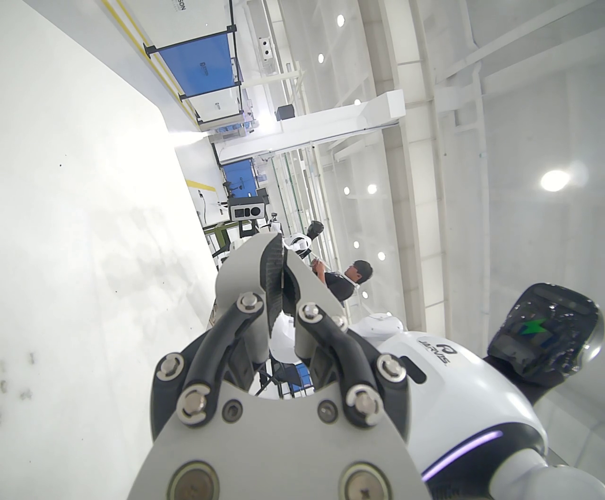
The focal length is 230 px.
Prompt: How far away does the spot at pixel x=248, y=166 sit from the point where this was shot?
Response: 550.1 centimetres

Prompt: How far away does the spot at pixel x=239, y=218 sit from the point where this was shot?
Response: 40.8 centimetres

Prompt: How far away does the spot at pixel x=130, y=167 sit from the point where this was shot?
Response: 40.5 centimetres

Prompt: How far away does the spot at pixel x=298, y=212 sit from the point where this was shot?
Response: 582.8 centimetres

